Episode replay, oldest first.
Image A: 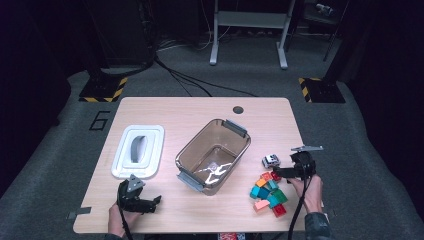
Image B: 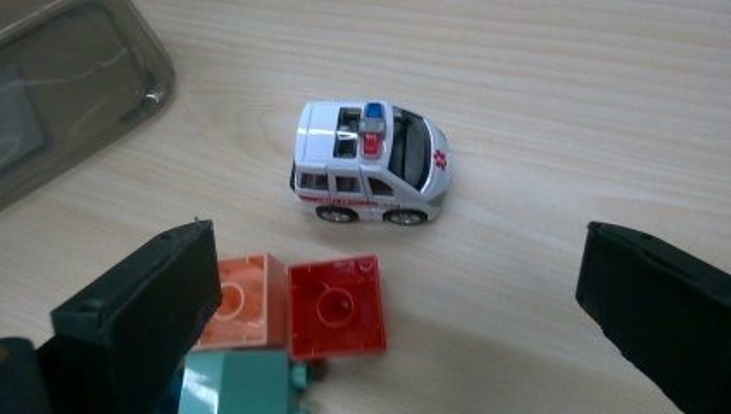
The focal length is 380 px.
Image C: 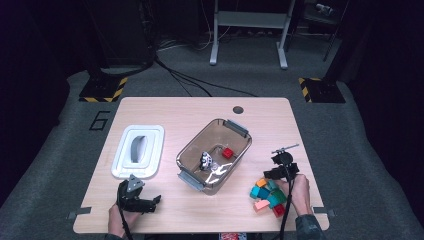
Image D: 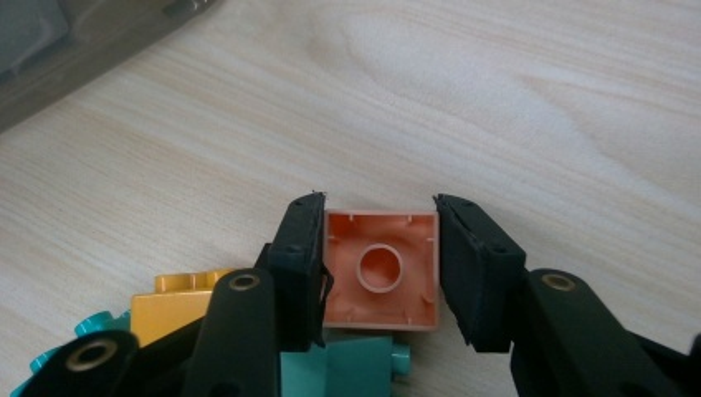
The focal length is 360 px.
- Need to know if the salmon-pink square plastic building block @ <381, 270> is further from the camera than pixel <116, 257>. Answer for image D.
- no
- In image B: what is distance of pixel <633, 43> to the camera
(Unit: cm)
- 17.9 cm
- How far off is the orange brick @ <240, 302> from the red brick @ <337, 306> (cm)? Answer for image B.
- 3.4 cm
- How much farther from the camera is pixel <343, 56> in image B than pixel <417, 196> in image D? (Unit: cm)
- 7.2 cm
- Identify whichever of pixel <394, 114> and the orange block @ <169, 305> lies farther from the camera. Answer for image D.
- pixel <394, 114>
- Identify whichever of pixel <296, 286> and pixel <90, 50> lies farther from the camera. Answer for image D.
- pixel <90, 50>
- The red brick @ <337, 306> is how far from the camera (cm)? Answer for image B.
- 13.1 cm
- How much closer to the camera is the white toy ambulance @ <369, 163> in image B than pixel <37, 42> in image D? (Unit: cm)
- 2.2 cm
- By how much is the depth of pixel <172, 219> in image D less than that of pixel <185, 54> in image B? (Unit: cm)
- 7.7 cm
